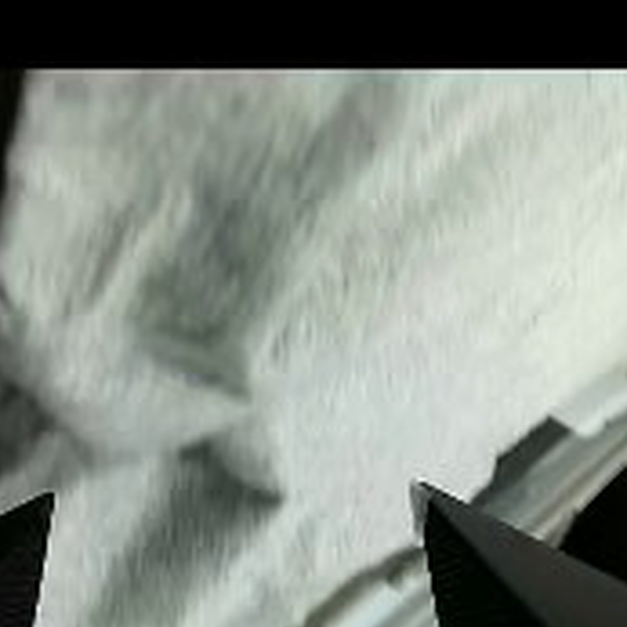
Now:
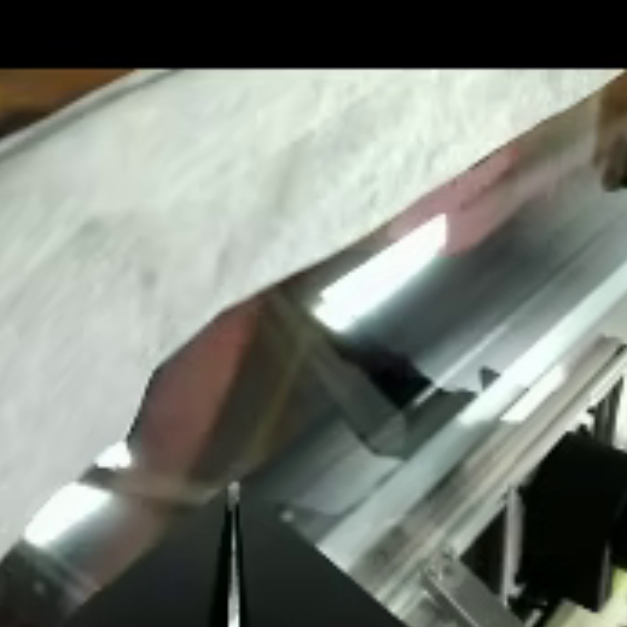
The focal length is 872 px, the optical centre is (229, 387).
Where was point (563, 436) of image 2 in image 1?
[623, 472]
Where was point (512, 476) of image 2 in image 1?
[577, 506]
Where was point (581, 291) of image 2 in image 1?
out of view
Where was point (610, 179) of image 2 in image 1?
out of view
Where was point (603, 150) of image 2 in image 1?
out of view
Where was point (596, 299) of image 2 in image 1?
out of view
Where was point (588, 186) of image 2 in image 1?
out of view
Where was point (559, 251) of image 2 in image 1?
out of view
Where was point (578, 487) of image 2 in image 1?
out of view
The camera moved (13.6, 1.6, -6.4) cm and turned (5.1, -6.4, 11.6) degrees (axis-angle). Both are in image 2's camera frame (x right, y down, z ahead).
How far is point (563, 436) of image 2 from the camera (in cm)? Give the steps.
Same point in image 1: (623, 472)
Lens distortion: small
With the camera's turn undone = (623, 472) rotated by (-5.1, 6.4, -11.6) degrees = (769, 461)
Disparity in x = 769 - 563 = 206 px
Pixels from centre = 769 - 229 = 540 px
Depth = (focal length * move right - pixels from centre * move ahead) / disparity = (872 * 13.6 - 540 * (-6.4)) / 206 = (11859.2 - (-3456)) / 206 = 15315.2 / 206 = 74.3 cm
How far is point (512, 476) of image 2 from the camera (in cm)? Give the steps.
Same point in image 1: (577, 506)
Lens distortion: small
With the camera's turn undone = (577, 506) rotated by (-5.1, 6.4, -11.6) degrees = (727, 506)
Disparity in x = 727 - 512 = 215 px
Pixels from centre = 727 - 229 = 498 px
Depth = (focal length * move right - pixels from centre * move ahead) / disparity = (872 * 13.6 - 498 * (-6.4)) / 215 = (11859.2 - (-3187.2)) / 215 = 15046.4 / 215 = 70.0 cm
